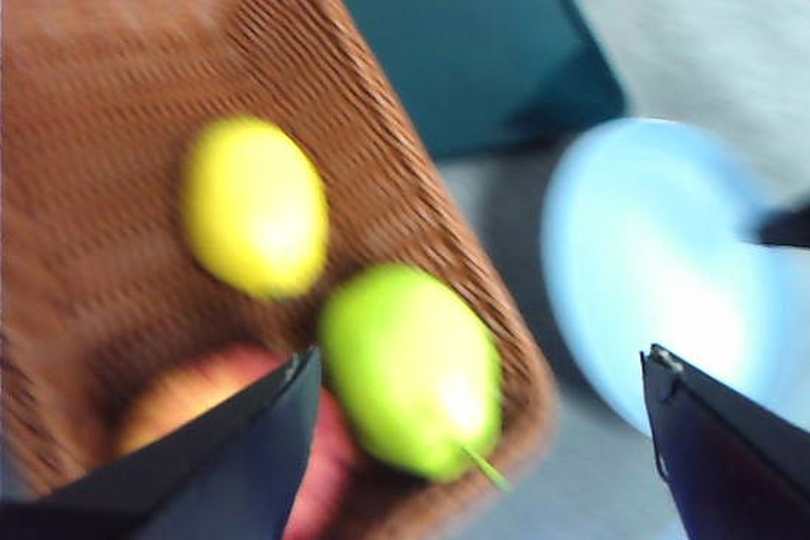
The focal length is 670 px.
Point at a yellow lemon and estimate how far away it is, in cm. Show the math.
Pixel: (254, 204)
Endpoints: (256, 117), (256, 298)
Span in the image = 298 - 117 = 181 px
True span ~ 8.0 cm
Depth = focal length * true span / span in the image = 670 * 8.0 / 181 = 29.6 cm
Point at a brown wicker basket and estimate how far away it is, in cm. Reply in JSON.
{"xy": [89, 54], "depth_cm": 31.9}
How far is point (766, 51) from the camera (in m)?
0.760
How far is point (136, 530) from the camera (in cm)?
5.4
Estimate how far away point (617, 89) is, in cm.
55.4
